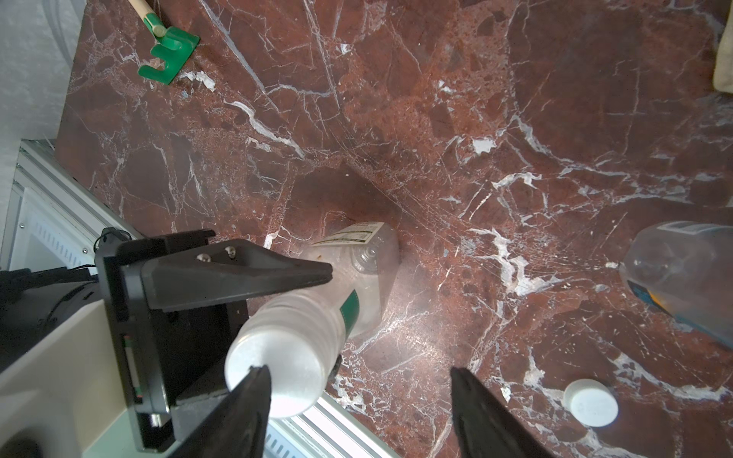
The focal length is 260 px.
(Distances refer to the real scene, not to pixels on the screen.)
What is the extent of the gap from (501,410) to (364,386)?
0.29 metres

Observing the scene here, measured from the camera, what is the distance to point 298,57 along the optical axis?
0.953ft

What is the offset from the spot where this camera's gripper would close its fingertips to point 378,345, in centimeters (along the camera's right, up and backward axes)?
(2.5, -7.9, -21.8)

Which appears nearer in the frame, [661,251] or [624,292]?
[661,251]

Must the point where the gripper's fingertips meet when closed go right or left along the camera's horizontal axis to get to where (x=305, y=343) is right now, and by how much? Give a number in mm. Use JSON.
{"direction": "left", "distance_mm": 20}

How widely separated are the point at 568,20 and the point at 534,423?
1.212 ft

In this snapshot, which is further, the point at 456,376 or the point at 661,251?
the point at 661,251

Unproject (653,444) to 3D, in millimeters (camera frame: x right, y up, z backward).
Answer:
(289, -194, -252)

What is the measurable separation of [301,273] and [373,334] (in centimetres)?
21.5

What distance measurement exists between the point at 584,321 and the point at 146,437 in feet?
1.16

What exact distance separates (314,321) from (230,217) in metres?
0.29

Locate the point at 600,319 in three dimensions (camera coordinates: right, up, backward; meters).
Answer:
(0.234, -0.079, -0.249)

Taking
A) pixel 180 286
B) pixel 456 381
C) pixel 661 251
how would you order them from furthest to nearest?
pixel 661 251, pixel 180 286, pixel 456 381

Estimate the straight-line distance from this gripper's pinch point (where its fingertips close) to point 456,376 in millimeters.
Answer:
34

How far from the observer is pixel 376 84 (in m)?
0.27

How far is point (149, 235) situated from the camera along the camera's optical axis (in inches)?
15.24

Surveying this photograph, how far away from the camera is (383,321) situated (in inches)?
12.09

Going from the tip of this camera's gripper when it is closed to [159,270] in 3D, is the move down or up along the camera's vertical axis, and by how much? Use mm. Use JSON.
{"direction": "up", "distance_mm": 33}

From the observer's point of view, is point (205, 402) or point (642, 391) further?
point (642, 391)

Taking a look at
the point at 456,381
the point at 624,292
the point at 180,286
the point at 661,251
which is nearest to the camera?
the point at 456,381

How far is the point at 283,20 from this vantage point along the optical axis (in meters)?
0.29

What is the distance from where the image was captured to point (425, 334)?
29.6cm

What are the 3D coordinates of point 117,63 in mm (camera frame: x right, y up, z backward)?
(-335, 218, -359)

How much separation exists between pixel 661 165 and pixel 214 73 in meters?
0.47

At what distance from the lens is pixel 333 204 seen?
0.996 ft

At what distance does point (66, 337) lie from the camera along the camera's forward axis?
10.4 cm

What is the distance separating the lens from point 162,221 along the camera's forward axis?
1.236 feet
